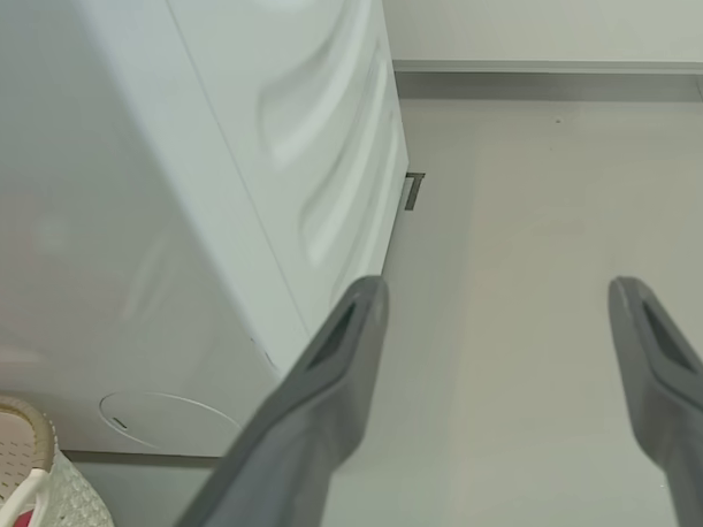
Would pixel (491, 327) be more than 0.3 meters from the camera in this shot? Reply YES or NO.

YES

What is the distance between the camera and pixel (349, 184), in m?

0.562 meters

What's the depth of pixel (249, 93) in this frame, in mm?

368 millimeters

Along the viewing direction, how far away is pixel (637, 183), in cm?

73.8 centimeters

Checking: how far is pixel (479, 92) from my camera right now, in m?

0.995 meters

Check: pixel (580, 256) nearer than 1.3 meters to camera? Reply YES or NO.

YES

